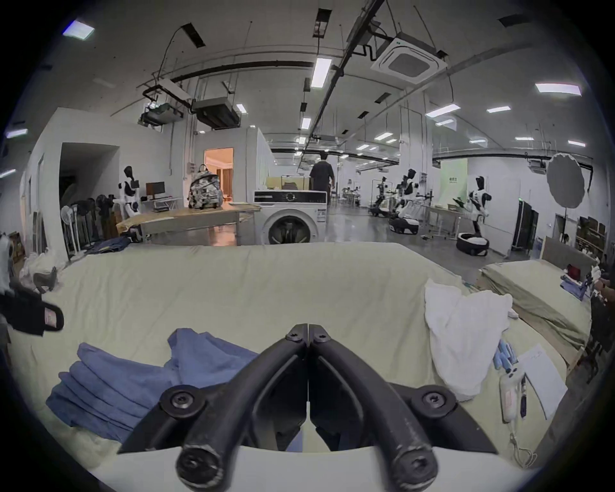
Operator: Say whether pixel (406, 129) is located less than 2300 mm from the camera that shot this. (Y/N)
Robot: N
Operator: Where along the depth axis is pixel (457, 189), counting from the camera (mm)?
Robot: 3479 mm
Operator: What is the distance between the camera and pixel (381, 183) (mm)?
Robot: 6320 mm
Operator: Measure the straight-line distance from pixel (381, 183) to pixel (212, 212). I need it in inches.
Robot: 262.8 in
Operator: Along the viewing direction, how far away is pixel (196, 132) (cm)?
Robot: 491.6 cm
